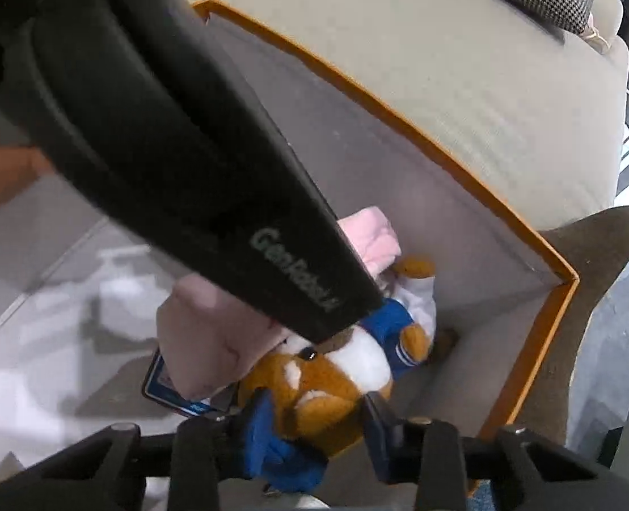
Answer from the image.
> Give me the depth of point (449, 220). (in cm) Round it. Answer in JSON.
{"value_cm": 18}
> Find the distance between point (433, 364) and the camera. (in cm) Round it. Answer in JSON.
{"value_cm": 23}
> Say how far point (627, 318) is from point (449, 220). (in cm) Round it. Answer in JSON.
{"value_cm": 99}
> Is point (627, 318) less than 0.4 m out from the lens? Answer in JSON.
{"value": false}
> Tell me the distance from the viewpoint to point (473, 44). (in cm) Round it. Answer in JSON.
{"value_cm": 43}
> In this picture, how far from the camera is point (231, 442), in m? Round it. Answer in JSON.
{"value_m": 0.09}
